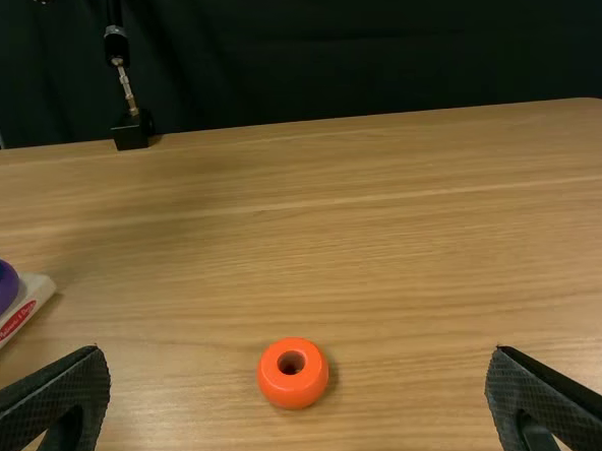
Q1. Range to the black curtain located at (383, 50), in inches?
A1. 25.2in

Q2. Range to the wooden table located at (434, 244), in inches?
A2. 13.8in

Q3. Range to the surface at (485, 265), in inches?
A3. 12.7in

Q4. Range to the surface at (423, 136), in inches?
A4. 20.8in

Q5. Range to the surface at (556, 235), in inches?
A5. 13.7in

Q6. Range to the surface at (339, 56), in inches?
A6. 25.5in

